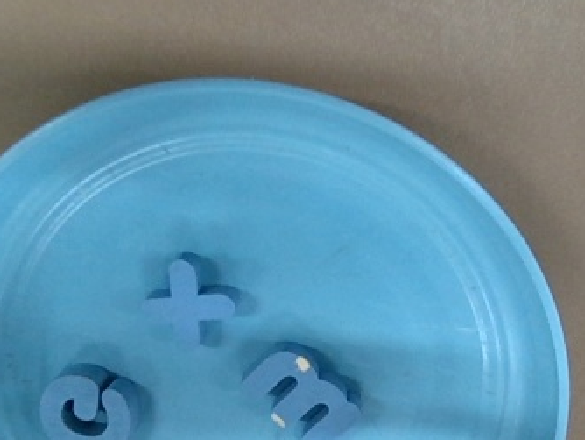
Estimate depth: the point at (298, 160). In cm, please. The camera is 19.7 cm from the point at (298, 160).
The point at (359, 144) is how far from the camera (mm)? Close to 188 mm.
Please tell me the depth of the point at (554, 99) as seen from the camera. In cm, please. It's roughly 19.4 cm from the lens.
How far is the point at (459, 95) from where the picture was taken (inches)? The camera is 7.7 in from the point at (459, 95).
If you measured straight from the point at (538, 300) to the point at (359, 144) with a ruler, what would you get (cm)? About 6.6 cm, straight-line.
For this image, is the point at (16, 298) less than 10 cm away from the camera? No.
